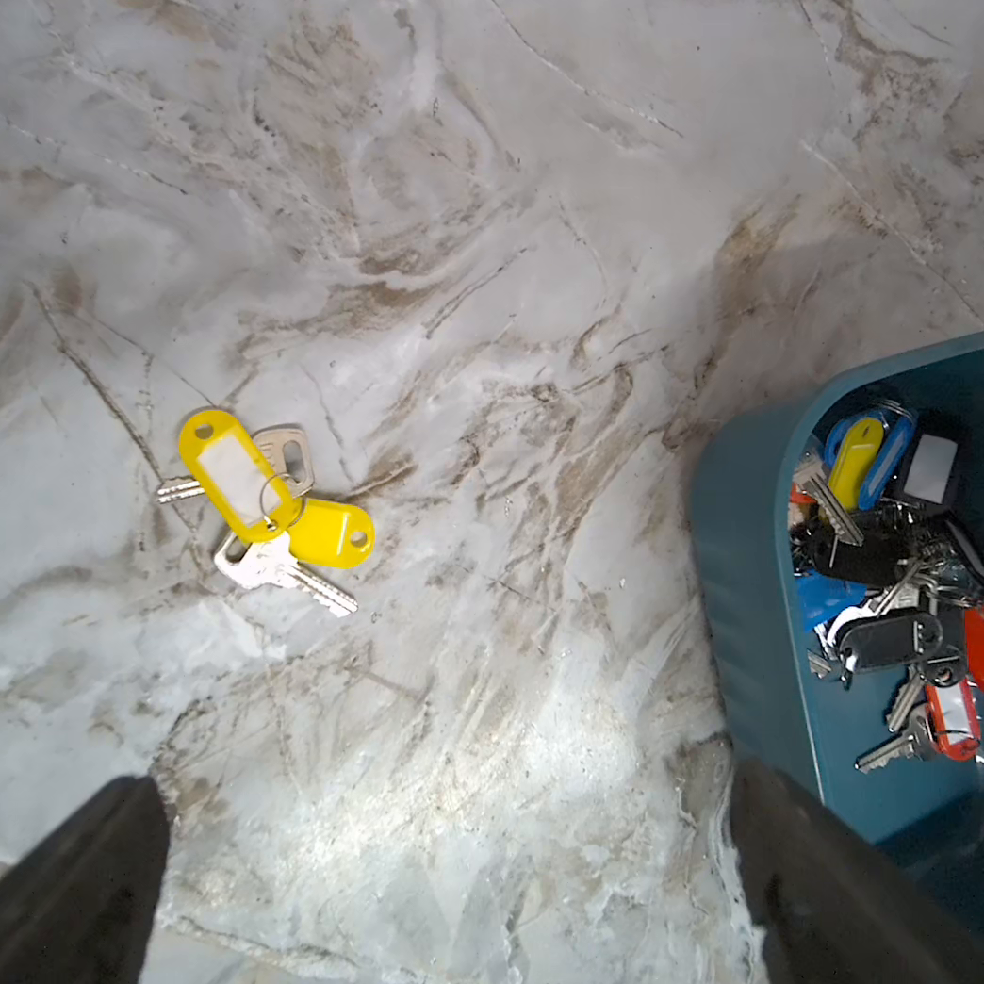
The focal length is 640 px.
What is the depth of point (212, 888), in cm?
22.1
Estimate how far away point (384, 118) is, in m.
0.240
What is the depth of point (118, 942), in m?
0.084
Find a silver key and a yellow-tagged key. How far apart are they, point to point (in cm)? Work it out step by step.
Silver key: at (268, 565), depth ≈ 22.6 cm
Yellow-tagged key: at (249, 490), depth ≈ 21.6 cm
Gap in the image plane ≈ 2.6 cm
Depth gap = 22.6 - 21.6 = 1.0 cm
Distance = sqrt(gap in the image plane^2 + depth gap^2) = sqrt(2.6^2 + 1.0^2) = 2.8 cm
